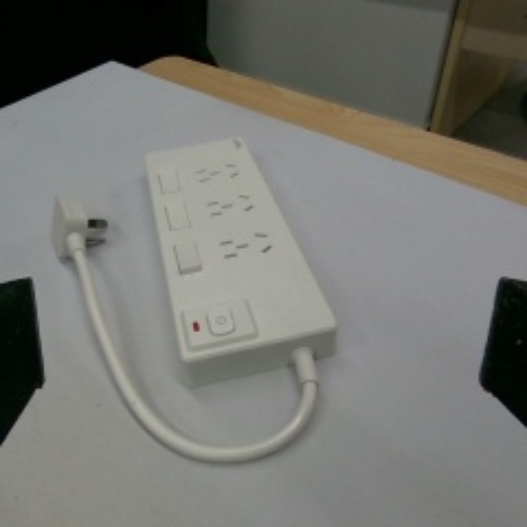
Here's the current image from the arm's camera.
If a robot used the white power strip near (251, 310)'s position as its estimate of where the white plug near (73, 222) is, which way would that estimate be off in the image, left or right?
Right
Which vertical edge of the frame is not the closest one to the white plug, right or left?
Right
